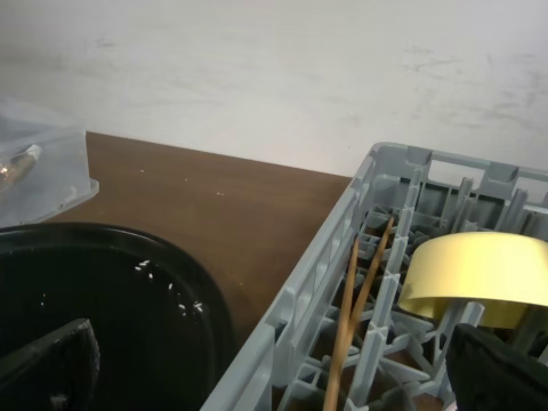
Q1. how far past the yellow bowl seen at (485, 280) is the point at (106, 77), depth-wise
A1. 0.453 m

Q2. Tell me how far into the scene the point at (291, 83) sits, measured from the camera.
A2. 0.584 m

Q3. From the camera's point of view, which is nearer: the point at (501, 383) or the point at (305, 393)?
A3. the point at (501, 383)

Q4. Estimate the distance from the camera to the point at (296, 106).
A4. 0.598 m

